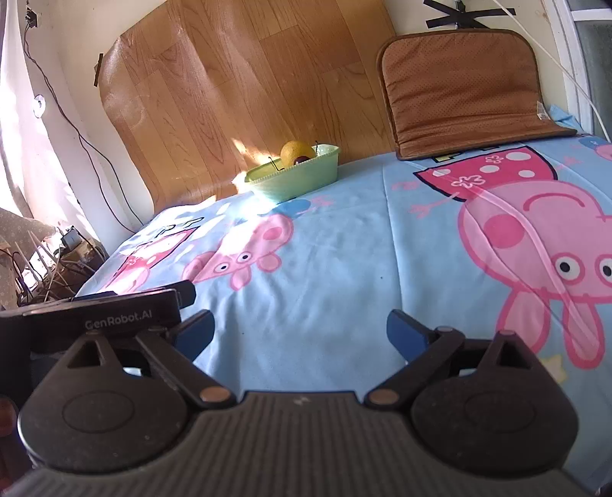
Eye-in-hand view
Give an estimate of the distance between the bowl @ [294, 177] and the spot at [364, 293].
Options: 28.3 cm | 13.8 cm
Answer: 28.3 cm
depth from camera for the bowl @ [294, 177]
Options: 130.8 cm | 45.3 cm | 26.7 cm | 77.0 cm
Answer: 45.3 cm
Please report the distance between the lens and the spot at [321, 195].
Options: 107.0 cm | 67.9 cm | 27.4 cm | 43.1 cm
Answer: 43.1 cm
Depth estimate for the spot at [228, 171], please.
Options: 69.3 cm | 151.2 cm
Answer: 69.3 cm
How far is it from the spot at [321, 195] over to the spot at [277, 14]?
Options: 40.8 cm | 22.6 cm
Answer: 40.8 cm
The spot at [541, 258] — depth?
Options: 9.8 cm | 16.2 cm
Answer: 16.2 cm
Which is more close to camera, the spot at [63, 149] or the spot at [364, 293]?
Options: the spot at [63, 149] | the spot at [364, 293]
Answer: the spot at [364, 293]
the camera and the spot at [277, 14] less than 100 cm apart?
Options: No | Yes
Answer: Yes
